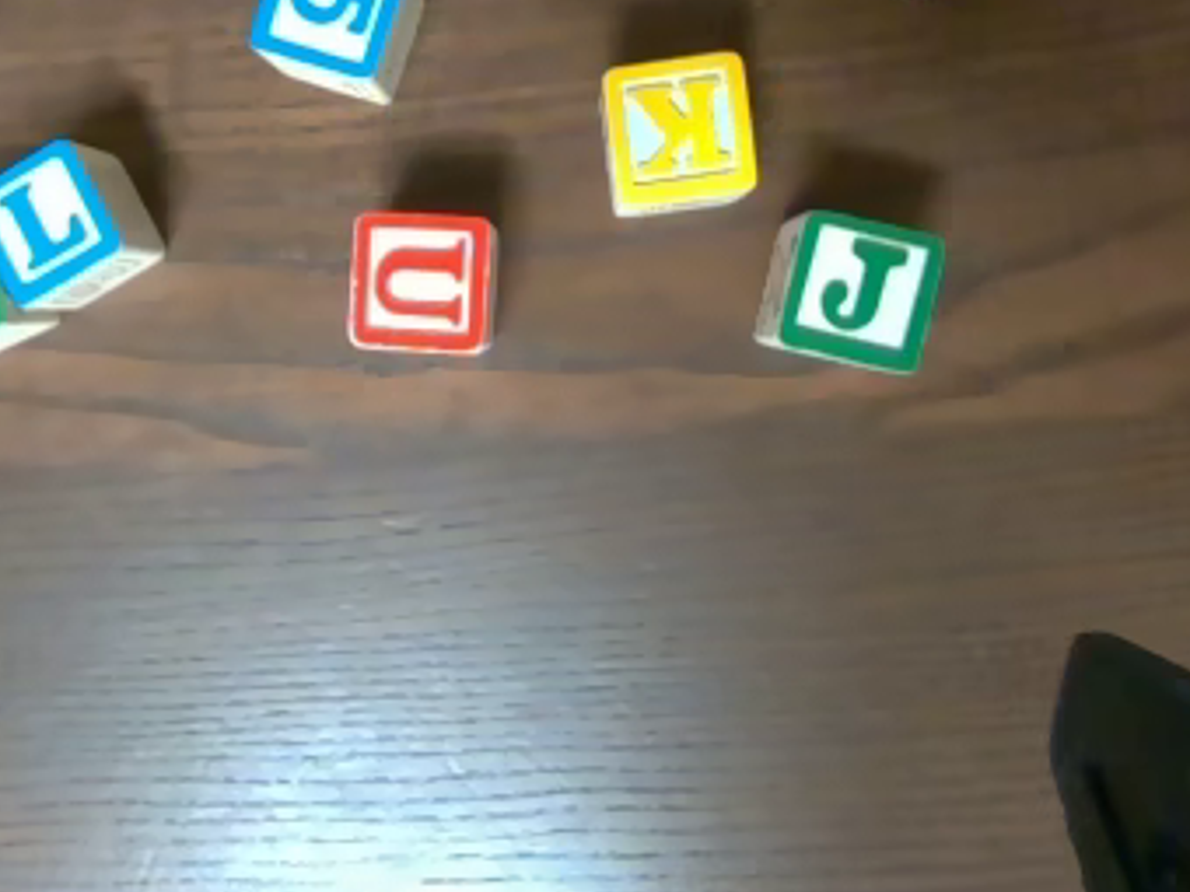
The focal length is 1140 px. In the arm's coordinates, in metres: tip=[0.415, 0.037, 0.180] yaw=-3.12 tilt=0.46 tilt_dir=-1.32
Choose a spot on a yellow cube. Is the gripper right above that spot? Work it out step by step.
Yellow cube: pixel (677, 99)
Spot straight below the gripper: (526, 511)
Offset right in the image ≈ 0.034 m
Offset up in the image ≈ 0.093 m
Image right, in the arm's axes = (cos(yaw), sin(yaw)) = (cos(-3.12), sin(-3.12)) = (-1.000, -0.022)
Image up, in the arm's axes = (-sin(yaw), cos(yaw)) = (0.022, -1.000)
Move = offset right × image right + offset up × image up = 0.034 × (-1.000, -0.022) + 0.093 × (0.022, -1.000) = (-0.032, -0.094) m
New position = tip + move = (0.415, 0.037) + (-0.032, -0.094) = (0.383, -0.057) m
Distance to move = √((-0.032)² + (-0.094)²) = 0.099 m
Lined up (within 0.02 m)? 0.099 ≥ 0.02, so no
